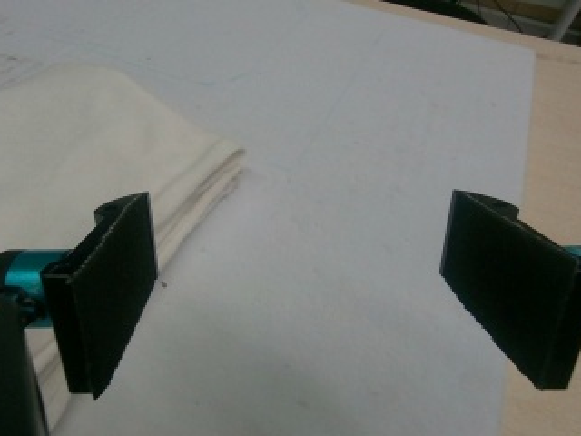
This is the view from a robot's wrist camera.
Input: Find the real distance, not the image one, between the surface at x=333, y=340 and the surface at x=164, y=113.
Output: About 174mm
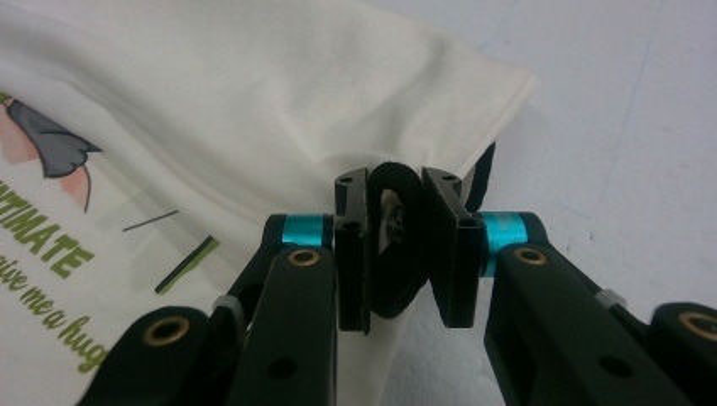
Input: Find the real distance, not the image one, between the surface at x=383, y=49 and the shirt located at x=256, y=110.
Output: About 73mm
